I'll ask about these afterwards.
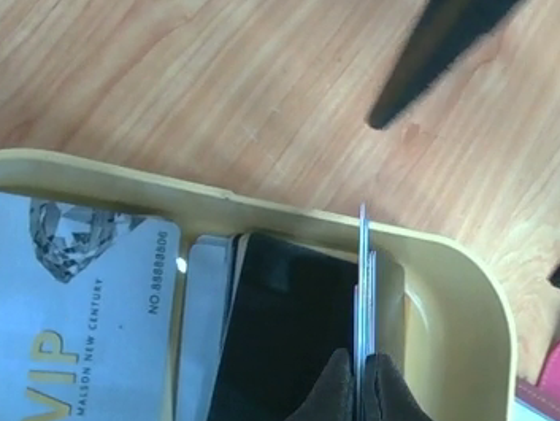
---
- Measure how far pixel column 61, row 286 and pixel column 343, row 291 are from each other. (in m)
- 0.087 meters
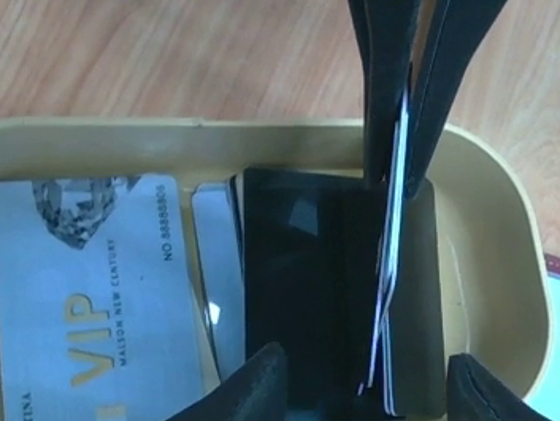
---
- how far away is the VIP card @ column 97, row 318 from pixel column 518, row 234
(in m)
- 0.138 meters
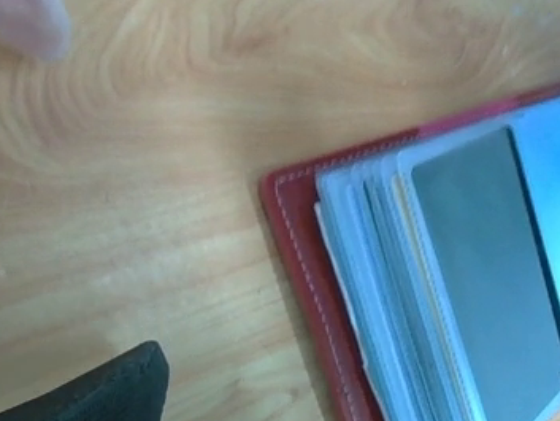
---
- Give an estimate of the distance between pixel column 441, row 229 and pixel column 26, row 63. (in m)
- 0.107 meters
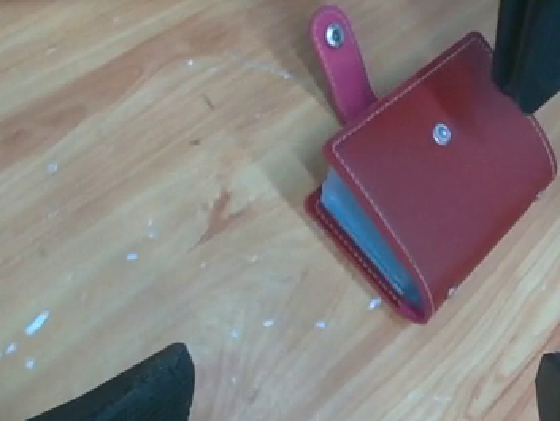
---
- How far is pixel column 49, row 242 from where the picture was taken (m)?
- 0.242 meters
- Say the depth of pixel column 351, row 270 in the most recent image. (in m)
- 0.278 meters
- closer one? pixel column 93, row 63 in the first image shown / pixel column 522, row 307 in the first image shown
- pixel column 93, row 63 in the first image shown
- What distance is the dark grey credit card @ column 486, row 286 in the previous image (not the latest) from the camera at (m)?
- 0.189 meters
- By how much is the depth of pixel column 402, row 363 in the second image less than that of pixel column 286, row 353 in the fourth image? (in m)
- 0.037 meters
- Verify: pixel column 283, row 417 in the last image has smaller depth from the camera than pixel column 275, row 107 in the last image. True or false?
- true
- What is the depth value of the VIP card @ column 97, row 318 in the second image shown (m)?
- 0.207 meters
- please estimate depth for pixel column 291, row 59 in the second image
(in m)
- 0.271 meters
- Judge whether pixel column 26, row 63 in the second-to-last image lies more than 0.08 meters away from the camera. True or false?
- true
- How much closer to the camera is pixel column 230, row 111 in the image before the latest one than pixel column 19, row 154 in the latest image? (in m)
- 0.066 meters
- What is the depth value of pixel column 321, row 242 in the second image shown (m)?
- 0.229 meters
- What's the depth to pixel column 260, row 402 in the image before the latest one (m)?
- 0.177 meters
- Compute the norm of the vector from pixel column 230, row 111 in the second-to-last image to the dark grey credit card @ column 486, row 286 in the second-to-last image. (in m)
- 0.085 meters
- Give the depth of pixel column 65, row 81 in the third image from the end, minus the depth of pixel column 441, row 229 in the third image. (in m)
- 0.064 meters
